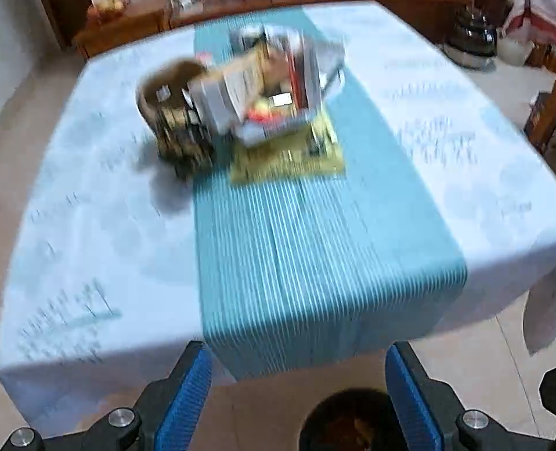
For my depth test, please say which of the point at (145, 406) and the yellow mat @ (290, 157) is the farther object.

I'd go with the yellow mat @ (290, 157).

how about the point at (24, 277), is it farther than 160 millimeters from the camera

Yes.

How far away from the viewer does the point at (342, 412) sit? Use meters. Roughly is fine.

Somewhere near 0.69 meters.

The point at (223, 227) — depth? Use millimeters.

The depth is 320 millimeters.

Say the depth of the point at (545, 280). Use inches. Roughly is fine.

14 inches or so.

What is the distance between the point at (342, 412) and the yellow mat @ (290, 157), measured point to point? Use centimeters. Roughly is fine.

They're about 60 centimeters apart.

